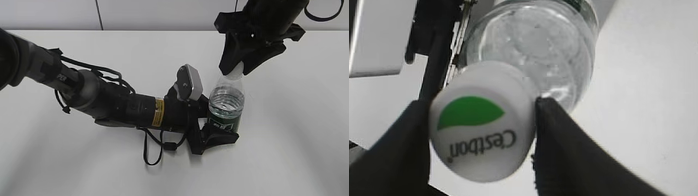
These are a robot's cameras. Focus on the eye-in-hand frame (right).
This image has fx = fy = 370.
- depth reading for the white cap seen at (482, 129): 4.2 inches
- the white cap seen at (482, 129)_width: 1.2 inches
